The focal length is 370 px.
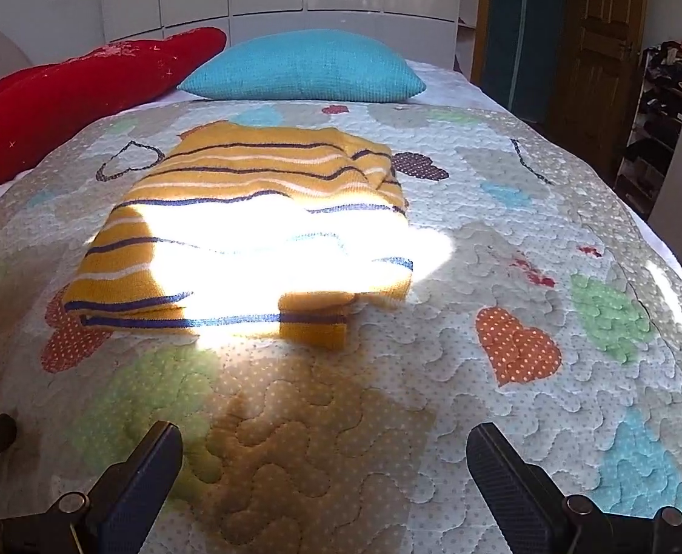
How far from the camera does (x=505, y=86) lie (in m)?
2.684

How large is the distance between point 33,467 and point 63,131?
26.96 inches

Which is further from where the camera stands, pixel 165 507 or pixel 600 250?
pixel 600 250

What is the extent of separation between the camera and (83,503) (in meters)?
0.056

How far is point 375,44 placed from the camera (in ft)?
1.987

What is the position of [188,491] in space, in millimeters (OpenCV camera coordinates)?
(-66, 92, 133)

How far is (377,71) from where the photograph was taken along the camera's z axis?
0.577 metres

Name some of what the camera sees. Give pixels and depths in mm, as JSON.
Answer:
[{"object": "striped sweater", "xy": [240, 230], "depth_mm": 206}, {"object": "quilt", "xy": [543, 242], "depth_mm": 295}]

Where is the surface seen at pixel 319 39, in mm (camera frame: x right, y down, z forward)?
(-34, -443, 590)

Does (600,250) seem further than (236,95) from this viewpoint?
No

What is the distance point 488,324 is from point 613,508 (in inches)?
5.35

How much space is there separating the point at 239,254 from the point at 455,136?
40.1 centimetres

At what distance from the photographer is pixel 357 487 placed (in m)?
0.143

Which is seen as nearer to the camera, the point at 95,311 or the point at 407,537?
the point at 407,537

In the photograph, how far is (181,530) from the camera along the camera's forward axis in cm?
11.9

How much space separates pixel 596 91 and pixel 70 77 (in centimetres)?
288.7

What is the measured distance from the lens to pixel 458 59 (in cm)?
230.8

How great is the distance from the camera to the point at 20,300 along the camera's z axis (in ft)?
0.754
